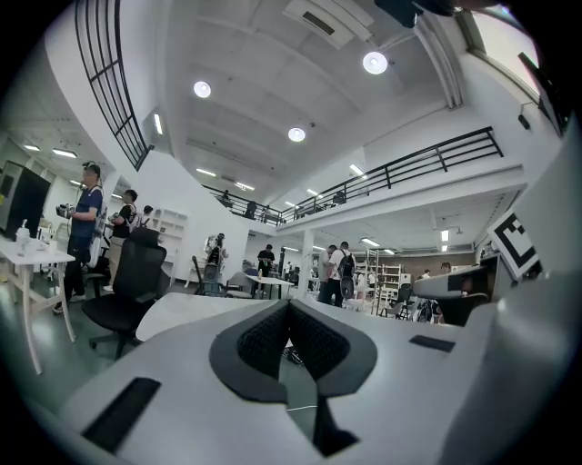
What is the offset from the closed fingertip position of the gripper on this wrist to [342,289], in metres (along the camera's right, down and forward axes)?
(0.980, 0.998, 2.228)

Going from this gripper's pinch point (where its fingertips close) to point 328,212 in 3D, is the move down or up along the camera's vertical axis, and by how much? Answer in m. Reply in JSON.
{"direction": "up", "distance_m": 0.613}

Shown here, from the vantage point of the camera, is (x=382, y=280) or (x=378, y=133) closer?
(x=382, y=280)

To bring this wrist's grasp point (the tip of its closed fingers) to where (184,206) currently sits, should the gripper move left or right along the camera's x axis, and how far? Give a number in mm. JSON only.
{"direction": "left", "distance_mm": 2883}

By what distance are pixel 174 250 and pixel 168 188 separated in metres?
1.72

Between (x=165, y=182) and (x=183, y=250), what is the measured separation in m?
2.01

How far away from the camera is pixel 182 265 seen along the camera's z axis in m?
3.03

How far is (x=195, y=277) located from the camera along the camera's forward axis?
3136 mm

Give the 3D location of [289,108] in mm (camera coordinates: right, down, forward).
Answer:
(23, -4204, 3691)

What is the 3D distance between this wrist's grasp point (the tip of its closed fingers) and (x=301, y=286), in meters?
4.32

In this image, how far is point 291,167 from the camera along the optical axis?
252.60 inches

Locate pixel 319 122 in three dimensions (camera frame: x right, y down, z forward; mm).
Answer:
(1078, -3898, 3993)

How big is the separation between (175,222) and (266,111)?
467.1cm

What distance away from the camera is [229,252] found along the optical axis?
382.2cm

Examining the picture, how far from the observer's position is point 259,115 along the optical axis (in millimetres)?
4055

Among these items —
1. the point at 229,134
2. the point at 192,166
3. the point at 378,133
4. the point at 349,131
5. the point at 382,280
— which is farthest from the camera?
the point at 192,166

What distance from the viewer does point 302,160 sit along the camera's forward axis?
5.72 metres

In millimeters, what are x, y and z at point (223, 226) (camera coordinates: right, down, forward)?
(-1934, -179, 3811)

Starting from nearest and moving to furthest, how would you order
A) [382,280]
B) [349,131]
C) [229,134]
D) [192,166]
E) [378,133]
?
[382,280] < [378,133] < [349,131] < [229,134] < [192,166]

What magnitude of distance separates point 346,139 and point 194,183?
16.299 feet

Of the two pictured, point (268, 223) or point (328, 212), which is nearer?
point (328, 212)

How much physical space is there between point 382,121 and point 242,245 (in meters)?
5.59

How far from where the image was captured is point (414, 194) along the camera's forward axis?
1.90 meters

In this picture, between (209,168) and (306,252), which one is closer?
(306,252)

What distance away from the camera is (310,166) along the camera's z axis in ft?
17.45

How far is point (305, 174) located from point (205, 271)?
5.11 meters

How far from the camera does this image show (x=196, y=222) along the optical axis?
3.37m
